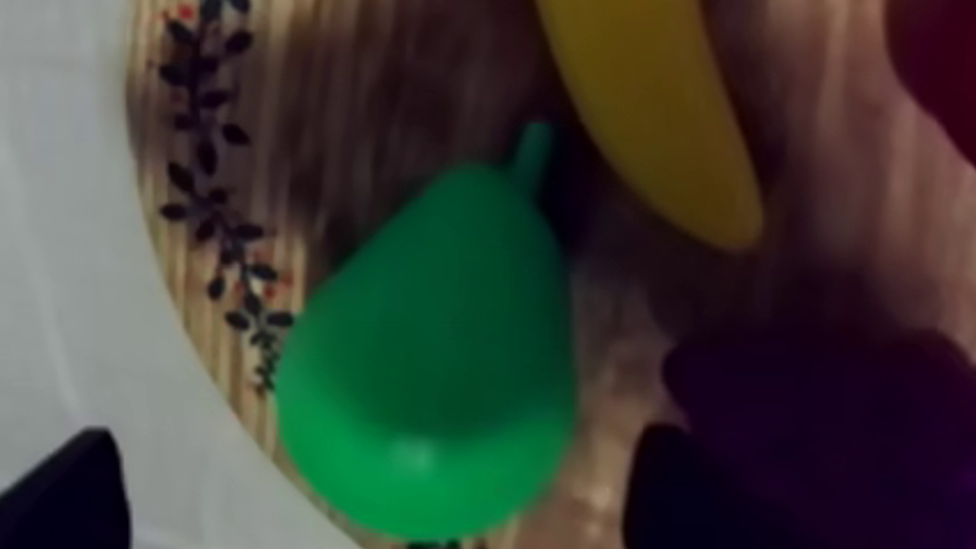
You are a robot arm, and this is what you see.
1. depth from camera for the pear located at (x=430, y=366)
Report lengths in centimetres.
17.3 centimetres
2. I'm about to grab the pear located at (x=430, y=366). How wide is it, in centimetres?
6.3 centimetres
